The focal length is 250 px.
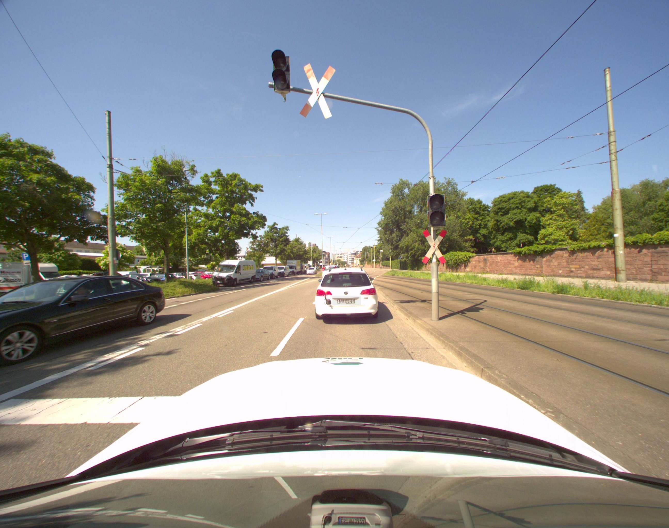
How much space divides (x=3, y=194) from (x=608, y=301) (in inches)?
1088

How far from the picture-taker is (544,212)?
72480 millimetres

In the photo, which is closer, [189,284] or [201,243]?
[189,284]

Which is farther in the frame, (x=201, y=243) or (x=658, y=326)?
(x=201, y=243)

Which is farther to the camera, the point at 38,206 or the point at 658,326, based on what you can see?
the point at 38,206

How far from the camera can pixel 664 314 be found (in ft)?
19.9

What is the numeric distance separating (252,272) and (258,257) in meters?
11.8

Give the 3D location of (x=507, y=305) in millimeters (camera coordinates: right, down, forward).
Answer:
(5374, 1349, 7977)

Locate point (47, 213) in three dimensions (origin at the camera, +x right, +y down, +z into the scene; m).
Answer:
(-20.10, -3.36, 17.26)

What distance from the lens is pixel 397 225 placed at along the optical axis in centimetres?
4870

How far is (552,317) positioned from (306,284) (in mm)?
17538

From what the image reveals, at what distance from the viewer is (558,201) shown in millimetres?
60831

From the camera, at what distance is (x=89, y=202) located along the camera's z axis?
1648 centimetres

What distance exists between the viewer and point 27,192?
13750 millimetres

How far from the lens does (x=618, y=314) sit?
623 cm

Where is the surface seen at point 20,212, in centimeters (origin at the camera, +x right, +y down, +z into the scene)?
(-2011, -310, 1577)

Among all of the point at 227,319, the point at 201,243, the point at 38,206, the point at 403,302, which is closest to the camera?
the point at 227,319

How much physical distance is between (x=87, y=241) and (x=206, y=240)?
28.4 ft

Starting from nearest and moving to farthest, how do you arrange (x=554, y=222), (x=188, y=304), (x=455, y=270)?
(x=188, y=304) → (x=455, y=270) → (x=554, y=222)

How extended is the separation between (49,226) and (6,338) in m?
20.3

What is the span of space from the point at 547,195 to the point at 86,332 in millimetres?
96955

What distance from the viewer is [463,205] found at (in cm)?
4550

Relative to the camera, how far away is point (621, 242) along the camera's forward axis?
42.2 ft
